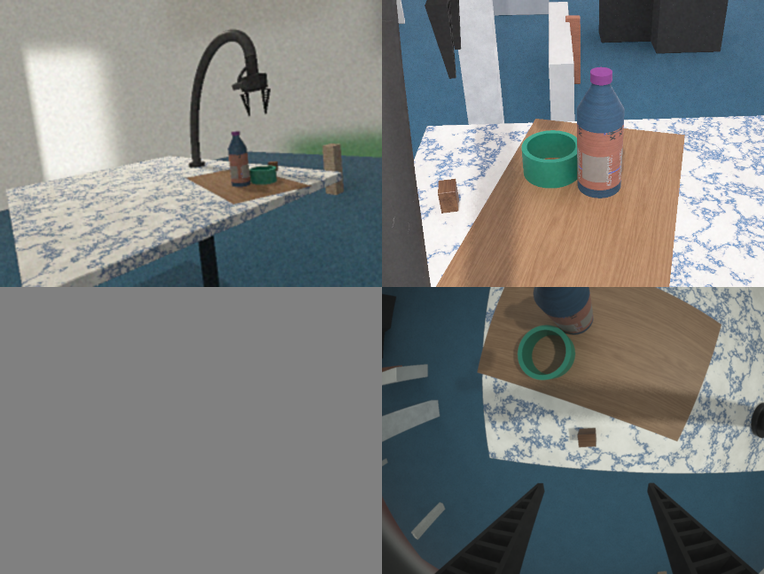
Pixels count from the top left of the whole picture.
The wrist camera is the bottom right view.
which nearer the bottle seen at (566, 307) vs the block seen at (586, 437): The bottle
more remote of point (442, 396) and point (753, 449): Point (442, 396)
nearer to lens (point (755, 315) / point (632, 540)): Point (755, 315)
